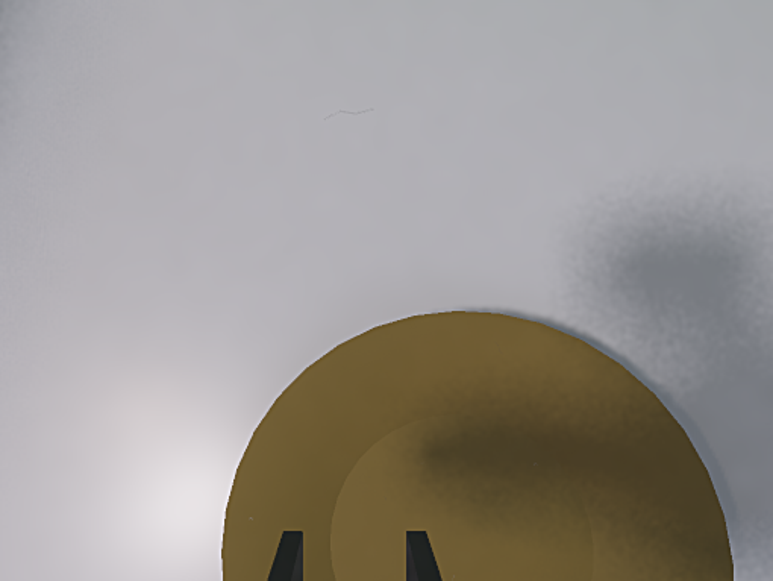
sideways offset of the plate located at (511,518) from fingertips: 5.6 centimetres to the right
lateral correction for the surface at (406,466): Right
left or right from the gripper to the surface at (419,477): Right
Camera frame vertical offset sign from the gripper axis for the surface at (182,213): Up
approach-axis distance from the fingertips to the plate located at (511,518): 6.0 centimetres
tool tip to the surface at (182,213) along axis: 9.9 centimetres
